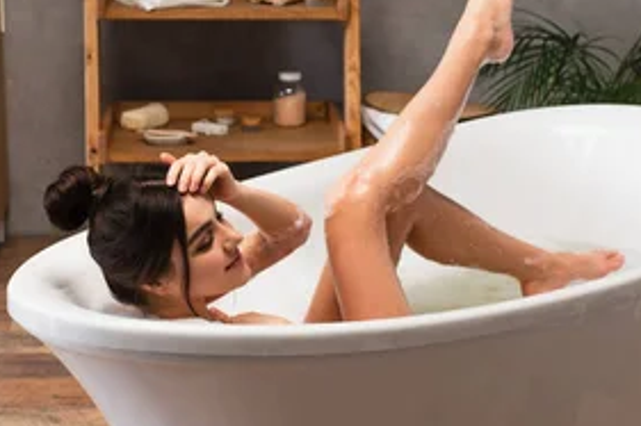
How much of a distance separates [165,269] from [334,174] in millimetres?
657

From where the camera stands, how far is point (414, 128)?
7.86ft

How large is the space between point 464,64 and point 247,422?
30.3 inches

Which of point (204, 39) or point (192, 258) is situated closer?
point (192, 258)

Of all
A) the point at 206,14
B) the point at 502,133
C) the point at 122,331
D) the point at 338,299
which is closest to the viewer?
the point at 122,331

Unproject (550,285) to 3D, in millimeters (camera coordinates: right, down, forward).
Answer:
(408, 129, 2705)

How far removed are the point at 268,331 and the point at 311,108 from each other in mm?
2153

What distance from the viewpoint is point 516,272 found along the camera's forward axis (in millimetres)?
2707

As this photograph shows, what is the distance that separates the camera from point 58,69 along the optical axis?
3.96 m

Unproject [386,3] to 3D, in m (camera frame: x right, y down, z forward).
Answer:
(0.17, -0.54, 3.95)

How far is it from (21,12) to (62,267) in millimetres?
1928

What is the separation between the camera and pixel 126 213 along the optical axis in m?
2.04

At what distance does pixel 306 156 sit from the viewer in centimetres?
360

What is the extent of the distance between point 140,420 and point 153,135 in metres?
1.71

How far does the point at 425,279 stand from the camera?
2889 millimetres

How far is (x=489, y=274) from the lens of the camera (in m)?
2.88

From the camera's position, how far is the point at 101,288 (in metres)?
2.14

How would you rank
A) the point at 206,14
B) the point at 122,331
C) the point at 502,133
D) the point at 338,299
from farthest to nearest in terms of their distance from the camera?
the point at 206,14 → the point at 502,133 → the point at 338,299 → the point at 122,331

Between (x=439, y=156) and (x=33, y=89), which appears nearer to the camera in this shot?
(x=439, y=156)

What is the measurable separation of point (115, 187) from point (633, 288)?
723 millimetres

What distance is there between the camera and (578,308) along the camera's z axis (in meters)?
2.05

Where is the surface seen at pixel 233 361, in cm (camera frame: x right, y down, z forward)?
(-11, 18, 185)

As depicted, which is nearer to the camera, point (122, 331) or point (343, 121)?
point (122, 331)
